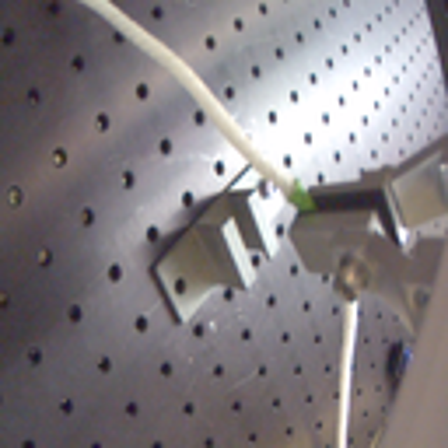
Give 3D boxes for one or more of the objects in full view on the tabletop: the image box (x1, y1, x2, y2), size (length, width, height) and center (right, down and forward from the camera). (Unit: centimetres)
1. metal bracket: [154, 172, 284, 322]; [8.6, 3.1, 2.9]; [0.6, 0.5, 20.1] cm

